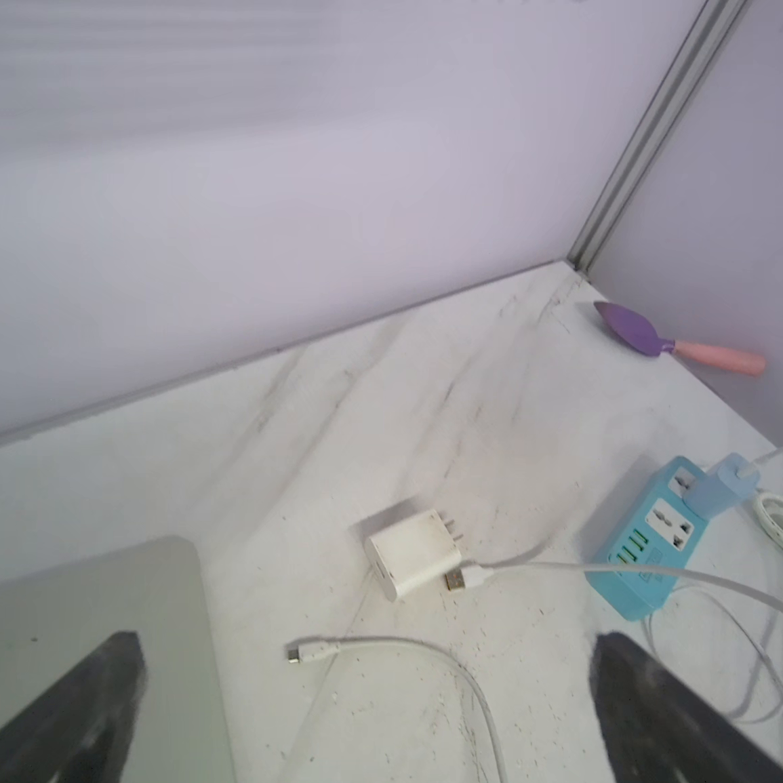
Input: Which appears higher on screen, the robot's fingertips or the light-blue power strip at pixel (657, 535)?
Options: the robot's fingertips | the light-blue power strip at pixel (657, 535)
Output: the light-blue power strip at pixel (657, 535)
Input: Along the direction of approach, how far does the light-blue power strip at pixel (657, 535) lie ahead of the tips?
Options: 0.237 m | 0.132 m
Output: 0.237 m
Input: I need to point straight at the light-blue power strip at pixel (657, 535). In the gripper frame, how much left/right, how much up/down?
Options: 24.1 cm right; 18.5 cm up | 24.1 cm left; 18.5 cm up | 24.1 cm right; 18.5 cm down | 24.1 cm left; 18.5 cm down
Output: 24.1 cm right; 18.5 cm down
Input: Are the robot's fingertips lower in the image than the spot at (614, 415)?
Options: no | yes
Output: yes
